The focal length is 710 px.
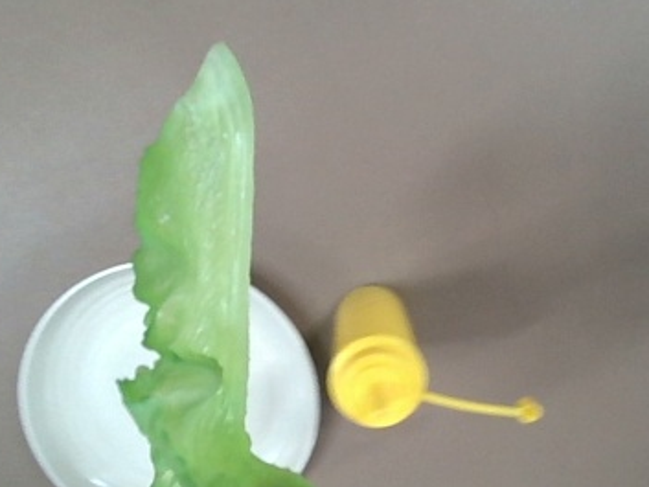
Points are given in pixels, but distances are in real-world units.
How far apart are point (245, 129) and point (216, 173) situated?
0.012m

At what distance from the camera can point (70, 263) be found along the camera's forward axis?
488 mm

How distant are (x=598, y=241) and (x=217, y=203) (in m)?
0.374

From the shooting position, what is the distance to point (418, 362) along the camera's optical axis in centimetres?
35.0

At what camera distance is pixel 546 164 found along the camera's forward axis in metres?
0.467

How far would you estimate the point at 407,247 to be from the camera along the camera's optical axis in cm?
47.9

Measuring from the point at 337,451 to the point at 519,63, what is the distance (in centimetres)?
29.2

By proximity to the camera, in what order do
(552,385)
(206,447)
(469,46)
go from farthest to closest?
(552,385) > (469,46) > (206,447)

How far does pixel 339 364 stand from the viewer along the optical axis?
355 millimetres

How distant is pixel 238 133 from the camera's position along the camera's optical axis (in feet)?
0.543

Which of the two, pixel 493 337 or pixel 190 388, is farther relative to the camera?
pixel 493 337

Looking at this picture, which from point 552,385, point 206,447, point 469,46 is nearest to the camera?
point 206,447

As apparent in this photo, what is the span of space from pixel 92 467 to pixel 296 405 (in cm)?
15.1

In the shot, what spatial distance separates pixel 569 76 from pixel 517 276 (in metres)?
0.135

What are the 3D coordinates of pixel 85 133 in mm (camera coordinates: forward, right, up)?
(475, -155, 71)

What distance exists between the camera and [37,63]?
470 mm

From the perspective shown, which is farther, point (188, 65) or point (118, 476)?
point (118, 476)

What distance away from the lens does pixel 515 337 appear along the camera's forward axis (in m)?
0.485

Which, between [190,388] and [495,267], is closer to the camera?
[190,388]

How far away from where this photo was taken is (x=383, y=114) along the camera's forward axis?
1.533ft

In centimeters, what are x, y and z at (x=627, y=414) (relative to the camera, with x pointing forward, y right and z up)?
(49.1, 21.7, -12.2)

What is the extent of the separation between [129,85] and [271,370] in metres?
0.208

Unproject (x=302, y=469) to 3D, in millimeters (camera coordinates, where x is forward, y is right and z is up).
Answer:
(506, -16, -164)
